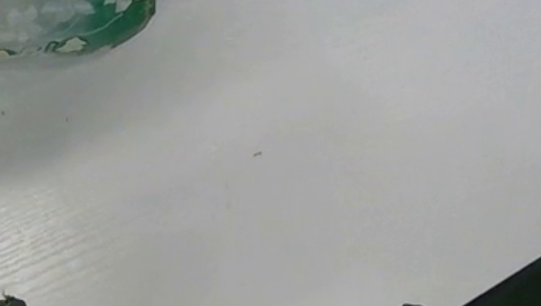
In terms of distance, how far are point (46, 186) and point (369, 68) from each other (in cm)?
17.3

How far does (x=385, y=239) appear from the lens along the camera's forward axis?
14.75 inches

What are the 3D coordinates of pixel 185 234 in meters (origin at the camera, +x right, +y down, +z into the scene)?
(-0.041, 0.039, 0.314)

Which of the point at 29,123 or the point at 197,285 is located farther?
the point at 197,285

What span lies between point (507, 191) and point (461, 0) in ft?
0.39

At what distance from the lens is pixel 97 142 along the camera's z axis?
0.948ft

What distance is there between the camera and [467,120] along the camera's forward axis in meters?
0.39

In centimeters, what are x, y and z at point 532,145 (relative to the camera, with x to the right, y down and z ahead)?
(15.9, -0.3, 42.1)

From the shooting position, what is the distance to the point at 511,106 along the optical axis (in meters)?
0.41

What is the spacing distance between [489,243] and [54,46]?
0.29m

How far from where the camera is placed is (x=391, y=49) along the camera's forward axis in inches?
14.13

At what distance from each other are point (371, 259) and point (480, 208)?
0.08 m

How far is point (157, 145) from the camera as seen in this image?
0.993 ft

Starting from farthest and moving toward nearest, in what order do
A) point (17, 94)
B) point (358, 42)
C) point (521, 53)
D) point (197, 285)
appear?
point (521, 53)
point (358, 42)
point (197, 285)
point (17, 94)

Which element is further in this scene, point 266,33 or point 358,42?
point 358,42

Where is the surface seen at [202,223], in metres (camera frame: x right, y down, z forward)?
(-0.033, 0.034, 0.318)

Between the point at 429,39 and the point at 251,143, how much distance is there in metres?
0.12

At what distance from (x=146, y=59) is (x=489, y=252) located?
0.25 metres

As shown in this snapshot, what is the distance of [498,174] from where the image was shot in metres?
0.41

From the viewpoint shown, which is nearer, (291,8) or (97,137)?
(97,137)

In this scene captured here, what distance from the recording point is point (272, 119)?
33.0 cm

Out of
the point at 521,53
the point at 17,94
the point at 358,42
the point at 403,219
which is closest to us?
the point at 17,94

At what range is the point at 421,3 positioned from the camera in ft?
1.20
